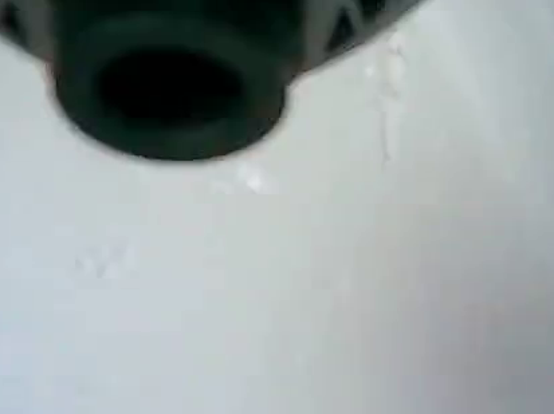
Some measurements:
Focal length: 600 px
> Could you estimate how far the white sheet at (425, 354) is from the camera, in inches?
9.5 inches
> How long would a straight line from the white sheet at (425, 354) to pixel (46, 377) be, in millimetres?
159 millimetres
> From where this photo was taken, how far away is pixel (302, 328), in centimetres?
24.5 centimetres
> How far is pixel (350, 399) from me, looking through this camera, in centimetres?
24.4 centimetres
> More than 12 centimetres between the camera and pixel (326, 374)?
yes
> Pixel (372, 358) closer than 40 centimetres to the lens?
yes
